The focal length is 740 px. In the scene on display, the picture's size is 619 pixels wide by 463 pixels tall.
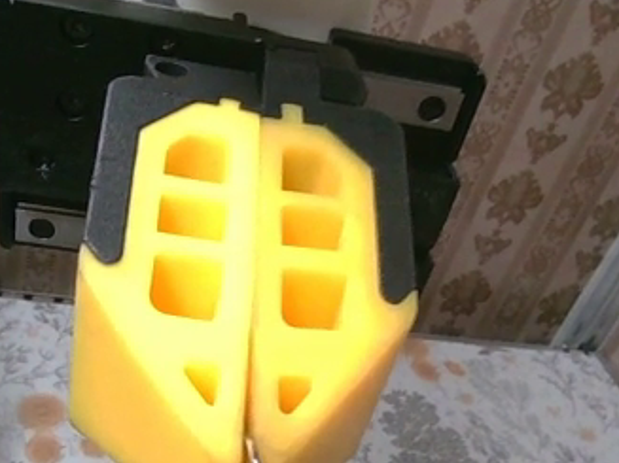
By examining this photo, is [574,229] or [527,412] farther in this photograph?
[574,229]

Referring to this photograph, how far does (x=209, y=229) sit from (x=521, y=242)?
81.4 cm

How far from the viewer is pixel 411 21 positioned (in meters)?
0.703

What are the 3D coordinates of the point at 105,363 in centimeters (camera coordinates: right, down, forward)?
(-2.9, 1.9, 10.2)

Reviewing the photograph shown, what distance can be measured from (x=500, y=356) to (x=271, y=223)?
78.3 centimetres

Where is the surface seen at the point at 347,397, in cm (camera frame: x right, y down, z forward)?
(0.5, 2.3, 10.1)

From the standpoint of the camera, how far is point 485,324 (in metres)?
0.951

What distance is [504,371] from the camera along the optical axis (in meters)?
0.827

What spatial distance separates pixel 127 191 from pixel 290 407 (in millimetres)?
40

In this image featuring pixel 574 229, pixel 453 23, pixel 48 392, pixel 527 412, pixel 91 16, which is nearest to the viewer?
pixel 91 16

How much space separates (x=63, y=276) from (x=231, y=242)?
70.9 cm

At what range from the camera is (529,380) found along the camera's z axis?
0.827 meters

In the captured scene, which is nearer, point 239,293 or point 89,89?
point 239,293

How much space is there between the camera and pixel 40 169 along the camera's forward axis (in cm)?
15.3

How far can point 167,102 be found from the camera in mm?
123

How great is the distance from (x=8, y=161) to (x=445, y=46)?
62.5 centimetres

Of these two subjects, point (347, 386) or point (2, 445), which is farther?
point (2, 445)

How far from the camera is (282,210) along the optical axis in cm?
11.6

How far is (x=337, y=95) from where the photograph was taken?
0.448ft

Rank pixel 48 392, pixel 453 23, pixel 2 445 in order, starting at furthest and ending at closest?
pixel 453 23 > pixel 48 392 > pixel 2 445

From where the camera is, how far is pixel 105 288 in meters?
0.100

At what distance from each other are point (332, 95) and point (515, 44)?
0.653 metres

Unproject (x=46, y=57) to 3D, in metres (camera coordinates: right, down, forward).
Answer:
(-0.050, -0.033, 0.138)
